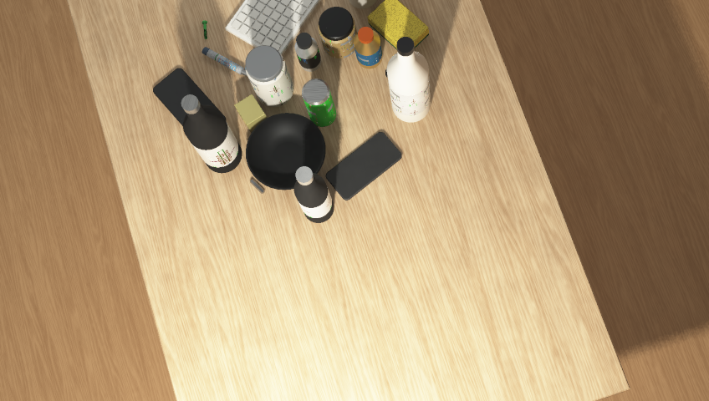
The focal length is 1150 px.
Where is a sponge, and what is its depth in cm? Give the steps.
Position in the image: (397, 22)
Edge pixels: (377, 6), (418, 44)
Apparent size = √((418 - 377)² + (44 - 6)²) = 56 px
Actual size ≈ 11.2 cm
Distance = focal length · actual size / apparent size = 1150 · 11.2 / 56 = 230.0 cm
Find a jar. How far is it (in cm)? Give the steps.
Position in the image: (337, 32)
Edge pixels: (320, 36), (355, 28)
Apparent size = √((355 - 320)² + (36 - 28)²) = 36 px
Actual size ≈ 6.9 cm
Distance = focal length · actual size / apparent size = 1150 · 6.9 / 36 = 220.4 cm
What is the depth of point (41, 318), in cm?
284.1
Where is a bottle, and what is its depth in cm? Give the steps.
Position in the image: (313, 195)
Edge pixels: (299, 201), (326, 187)
Apparent size = √((326 - 299)² + (201 - 187)²) = 30 px
Actual size ≈ 5.6 cm
Distance = focal length · actual size / apparent size = 1150 · 5.6 / 30 = 214.7 cm
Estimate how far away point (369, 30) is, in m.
2.196
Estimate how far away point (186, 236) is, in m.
2.239
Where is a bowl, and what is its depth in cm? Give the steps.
Position in the image: (284, 149)
Edge pixels: (251, 171), (318, 128)
Apparent size = √((318 - 251)² + (171 - 128)²) = 80 px
Actual size ≈ 15.4 cm
Distance = focal length · actual size / apparent size = 1150 · 15.4 / 80 = 221.4 cm
